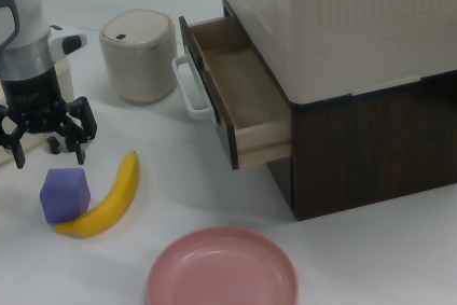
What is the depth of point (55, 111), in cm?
90.0
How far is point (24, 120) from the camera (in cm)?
90.1
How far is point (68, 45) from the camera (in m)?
0.874
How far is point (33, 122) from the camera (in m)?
0.912
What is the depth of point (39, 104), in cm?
86.8
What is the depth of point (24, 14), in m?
0.800
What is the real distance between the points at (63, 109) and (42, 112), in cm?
2.9
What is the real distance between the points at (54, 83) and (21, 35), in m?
0.098
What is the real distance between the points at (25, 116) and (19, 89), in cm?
6.7
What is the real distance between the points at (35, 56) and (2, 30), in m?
0.082
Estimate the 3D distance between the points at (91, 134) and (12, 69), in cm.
15.4
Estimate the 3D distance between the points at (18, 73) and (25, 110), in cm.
6.1
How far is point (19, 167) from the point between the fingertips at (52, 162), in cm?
4.7
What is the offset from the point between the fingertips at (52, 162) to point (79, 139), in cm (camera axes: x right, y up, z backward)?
4.5, 3.7, 4.1
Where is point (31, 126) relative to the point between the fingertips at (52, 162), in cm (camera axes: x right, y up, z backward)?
-2.1, 5.6, 4.7
